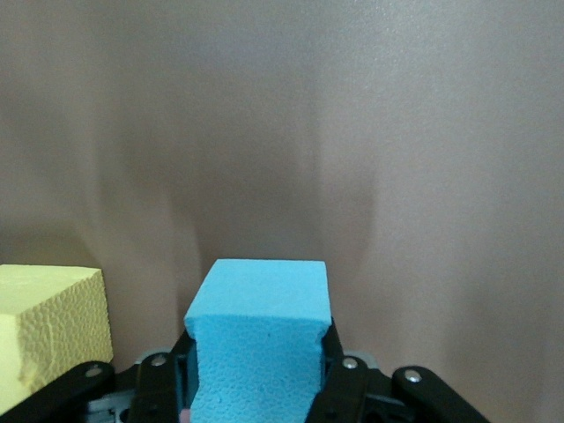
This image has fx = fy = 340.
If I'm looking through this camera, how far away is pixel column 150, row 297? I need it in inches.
roughly 7.7 inches

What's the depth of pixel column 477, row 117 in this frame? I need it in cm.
roughly 16.3 centimetres

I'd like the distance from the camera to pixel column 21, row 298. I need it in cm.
roughly 15.5 centimetres

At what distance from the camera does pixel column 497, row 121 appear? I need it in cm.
roughly 16.2 centimetres

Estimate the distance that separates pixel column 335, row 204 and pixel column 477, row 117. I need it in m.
roughly 0.080 metres

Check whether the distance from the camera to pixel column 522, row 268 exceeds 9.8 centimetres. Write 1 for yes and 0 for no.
1

